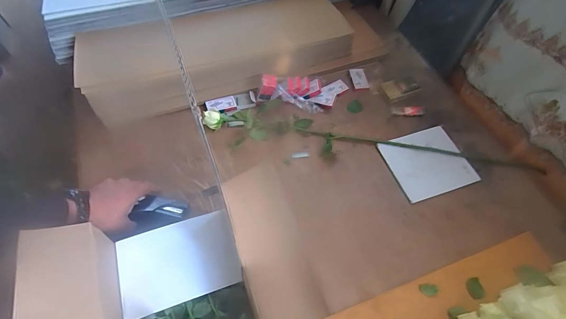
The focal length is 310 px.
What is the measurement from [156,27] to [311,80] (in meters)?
0.414

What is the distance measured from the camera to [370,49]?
88.5cm

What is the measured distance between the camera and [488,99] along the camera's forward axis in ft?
2.491

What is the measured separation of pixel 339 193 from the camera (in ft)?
2.121

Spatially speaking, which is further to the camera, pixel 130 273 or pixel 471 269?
pixel 471 269

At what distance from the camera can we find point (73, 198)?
481 millimetres

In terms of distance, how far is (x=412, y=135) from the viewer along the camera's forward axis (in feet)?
2.435

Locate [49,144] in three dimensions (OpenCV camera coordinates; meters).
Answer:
(-1.079, -0.070, 1.444)

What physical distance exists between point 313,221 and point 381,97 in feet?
1.279

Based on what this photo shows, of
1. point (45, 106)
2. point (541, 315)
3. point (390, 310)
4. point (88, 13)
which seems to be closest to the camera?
point (541, 315)

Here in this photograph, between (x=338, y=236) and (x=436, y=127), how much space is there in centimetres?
38.3

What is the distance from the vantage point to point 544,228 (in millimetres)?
633

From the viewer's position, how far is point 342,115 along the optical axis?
76.1 cm

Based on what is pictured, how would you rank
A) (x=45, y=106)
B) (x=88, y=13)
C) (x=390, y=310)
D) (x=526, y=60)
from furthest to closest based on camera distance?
(x=45, y=106) → (x=88, y=13) → (x=526, y=60) → (x=390, y=310)

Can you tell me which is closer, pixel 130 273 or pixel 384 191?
pixel 130 273

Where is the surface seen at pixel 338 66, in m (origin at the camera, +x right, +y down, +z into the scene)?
(0.152, -0.252, 0.851)

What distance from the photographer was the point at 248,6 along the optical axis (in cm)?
88.0

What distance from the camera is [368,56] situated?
2.883ft

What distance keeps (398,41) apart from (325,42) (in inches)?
11.41

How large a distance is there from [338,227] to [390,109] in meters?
0.344

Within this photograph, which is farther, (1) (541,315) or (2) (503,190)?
(2) (503,190)

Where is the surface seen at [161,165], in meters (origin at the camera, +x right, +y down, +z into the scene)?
(-0.255, 0.012, 0.658)

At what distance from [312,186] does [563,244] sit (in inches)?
19.86
